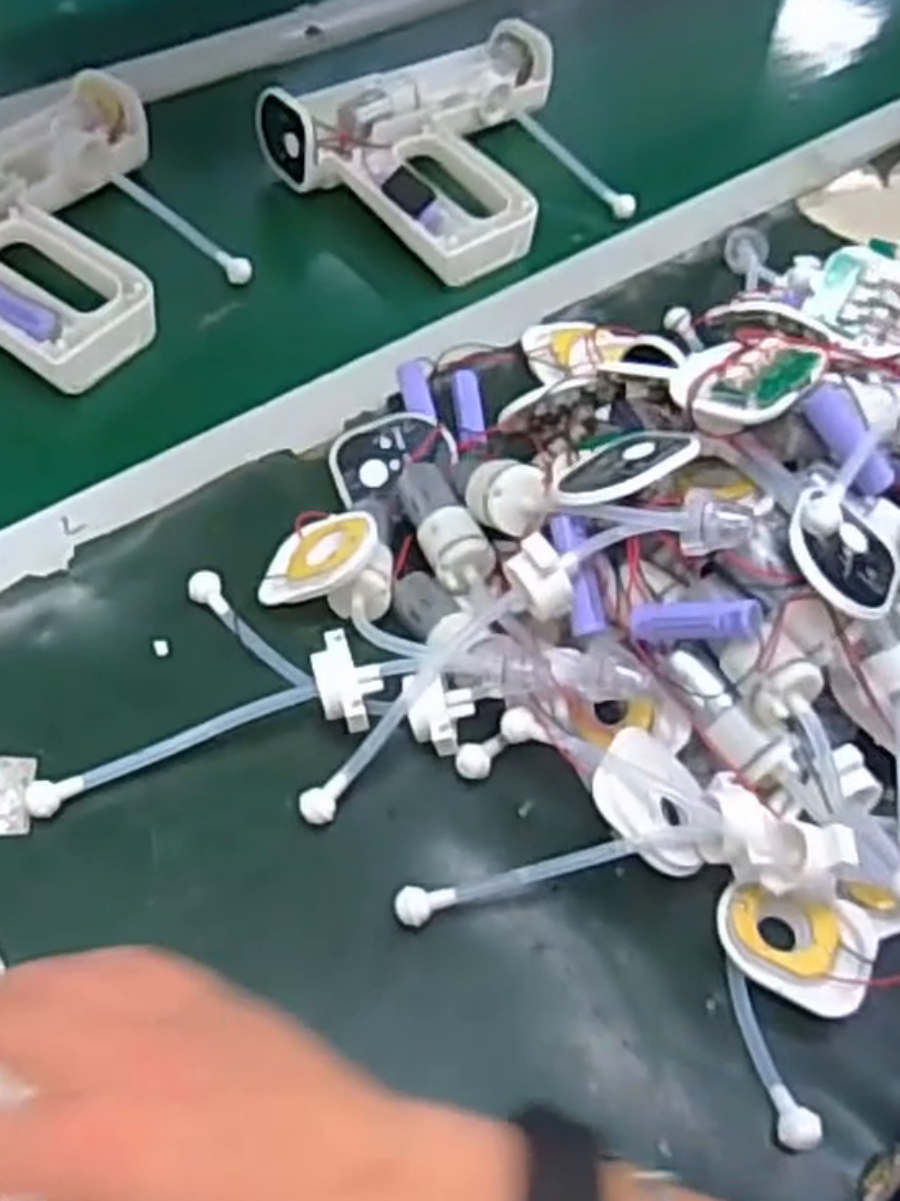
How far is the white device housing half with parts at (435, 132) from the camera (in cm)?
72.8
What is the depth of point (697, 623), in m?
0.43
